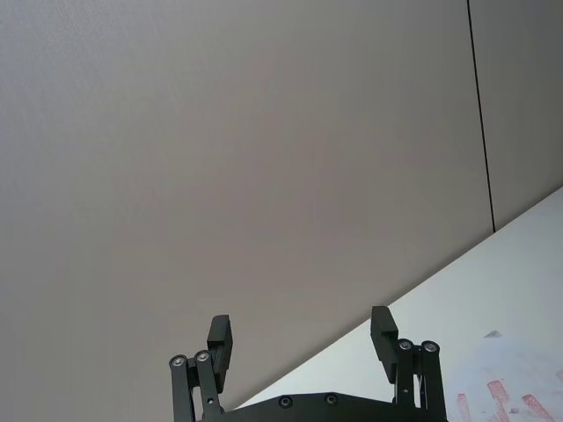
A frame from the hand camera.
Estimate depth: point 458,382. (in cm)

The camera is 29.7 cm from point 458,382.

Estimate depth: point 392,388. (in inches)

Its depth is about 12.0 in.

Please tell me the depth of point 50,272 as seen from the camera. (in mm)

Estimated at 259 mm.

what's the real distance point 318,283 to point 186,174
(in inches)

Just about 8.1 in.

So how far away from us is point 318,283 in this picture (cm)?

41.1 cm.

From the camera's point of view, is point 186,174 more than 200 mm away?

Yes

